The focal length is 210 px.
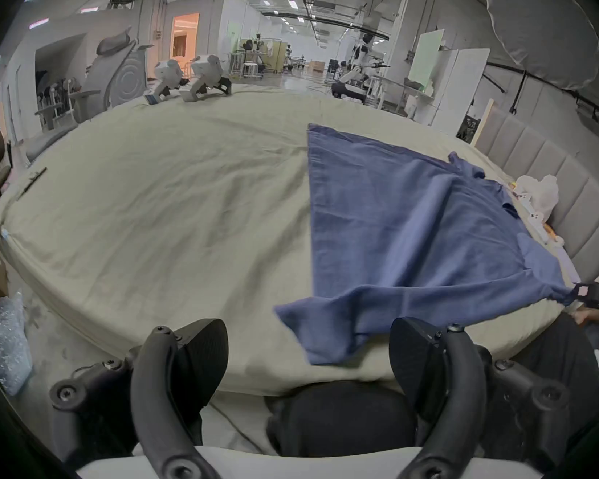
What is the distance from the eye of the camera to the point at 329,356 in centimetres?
12.7

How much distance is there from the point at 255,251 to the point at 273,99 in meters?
0.666

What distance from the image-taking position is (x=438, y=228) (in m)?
0.246

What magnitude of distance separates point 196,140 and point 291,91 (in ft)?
2.310

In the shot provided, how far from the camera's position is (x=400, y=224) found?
0.783ft

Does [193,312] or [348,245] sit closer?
[193,312]

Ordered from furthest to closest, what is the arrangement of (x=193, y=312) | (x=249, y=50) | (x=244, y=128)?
(x=249, y=50) > (x=244, y=128) > (x=193, y=312)

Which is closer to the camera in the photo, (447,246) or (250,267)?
(250,267)

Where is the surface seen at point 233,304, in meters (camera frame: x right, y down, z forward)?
(-0.050, 0.049, 0.146)

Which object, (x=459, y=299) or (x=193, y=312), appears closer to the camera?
(x=193, y=312)

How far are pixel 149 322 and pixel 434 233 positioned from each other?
1.051 ft

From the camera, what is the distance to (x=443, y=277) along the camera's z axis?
0.191m

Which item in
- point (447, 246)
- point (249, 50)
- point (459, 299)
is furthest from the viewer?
point (249, 50)

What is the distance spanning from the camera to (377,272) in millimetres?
190

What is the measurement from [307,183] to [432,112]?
3.965 meters

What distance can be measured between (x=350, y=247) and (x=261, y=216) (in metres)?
0.098

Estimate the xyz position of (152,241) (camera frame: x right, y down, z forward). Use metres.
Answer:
(-0.140, 0.004, 0.166)

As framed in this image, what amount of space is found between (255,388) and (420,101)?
478.5 cm

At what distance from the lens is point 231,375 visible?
0.115m

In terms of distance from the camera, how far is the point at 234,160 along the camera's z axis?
0.278m

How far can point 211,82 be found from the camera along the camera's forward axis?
22.82 inches

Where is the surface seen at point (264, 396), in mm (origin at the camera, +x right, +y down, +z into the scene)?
(-25, 111, 118)

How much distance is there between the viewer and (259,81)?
3992mm
